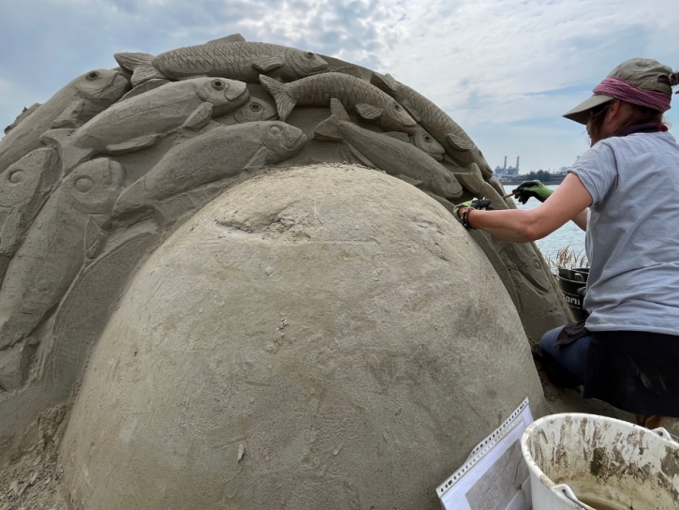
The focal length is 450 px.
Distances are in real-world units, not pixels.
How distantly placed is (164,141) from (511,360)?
1.78 meters

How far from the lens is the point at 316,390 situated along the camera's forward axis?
137 centimetres

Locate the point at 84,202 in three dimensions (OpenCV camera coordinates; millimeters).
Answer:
(-1090, -227, 1955)

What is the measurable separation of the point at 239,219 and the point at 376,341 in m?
0.70

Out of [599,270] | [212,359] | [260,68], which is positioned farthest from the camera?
[260,68]

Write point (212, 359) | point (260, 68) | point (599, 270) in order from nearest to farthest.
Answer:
1. point (212, 359)
2. point (599, 270)
3. point (260, 68)

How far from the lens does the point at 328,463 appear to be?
1.34 m

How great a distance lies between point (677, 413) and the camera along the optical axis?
1633 mm

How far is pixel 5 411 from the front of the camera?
1.79 m

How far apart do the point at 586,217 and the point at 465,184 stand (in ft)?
2.13

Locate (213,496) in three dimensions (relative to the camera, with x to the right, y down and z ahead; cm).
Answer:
(-37, 71, 135)

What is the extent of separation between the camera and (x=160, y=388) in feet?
4.82

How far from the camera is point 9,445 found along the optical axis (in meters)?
1.78

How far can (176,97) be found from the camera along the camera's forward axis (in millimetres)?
2087

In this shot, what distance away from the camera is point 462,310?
1.59 metres

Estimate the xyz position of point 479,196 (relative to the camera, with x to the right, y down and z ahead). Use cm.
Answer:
(78, -32, 246)

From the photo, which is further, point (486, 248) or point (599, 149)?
point (486, 248)

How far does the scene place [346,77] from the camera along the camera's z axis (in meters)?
2.29

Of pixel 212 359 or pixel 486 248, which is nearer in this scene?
pixel 212 359

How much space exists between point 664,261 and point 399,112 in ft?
4.60

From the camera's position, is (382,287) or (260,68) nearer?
(382,287)

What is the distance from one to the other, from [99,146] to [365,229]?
4.25 ft

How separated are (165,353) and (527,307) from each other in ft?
6.13
